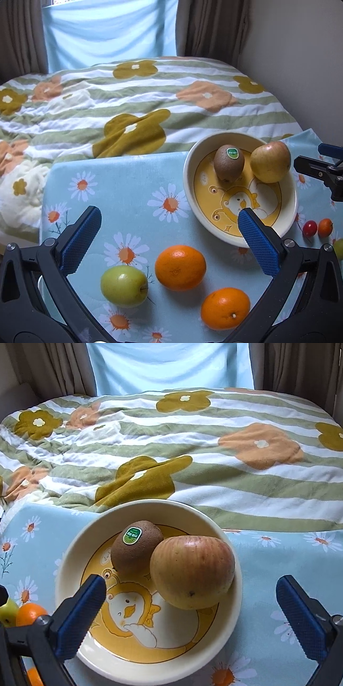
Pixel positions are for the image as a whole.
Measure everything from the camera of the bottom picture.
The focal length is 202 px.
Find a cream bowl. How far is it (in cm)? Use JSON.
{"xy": [222, 644], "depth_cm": 14.1}
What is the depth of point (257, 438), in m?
0.62
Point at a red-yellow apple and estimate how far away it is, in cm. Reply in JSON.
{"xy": [193, 572], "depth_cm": 14.1}
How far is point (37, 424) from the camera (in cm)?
79.5
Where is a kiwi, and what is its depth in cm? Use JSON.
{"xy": [136, 547], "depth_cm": 19.3}
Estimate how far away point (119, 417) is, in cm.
80.1
